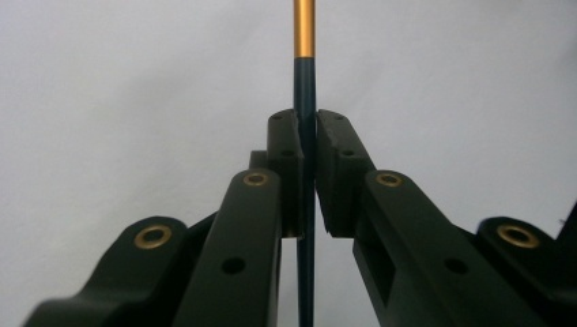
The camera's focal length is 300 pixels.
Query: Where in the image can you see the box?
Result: Can't see any box.
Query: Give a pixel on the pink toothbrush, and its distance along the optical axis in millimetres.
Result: Can't see any pink toothbrush.
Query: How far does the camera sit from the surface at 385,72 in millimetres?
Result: 221 mm.
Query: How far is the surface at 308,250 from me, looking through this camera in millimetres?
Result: 101 mm.
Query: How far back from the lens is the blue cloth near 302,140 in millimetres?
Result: Not in frame.
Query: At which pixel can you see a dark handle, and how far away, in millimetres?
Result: 304,87, 102 mm
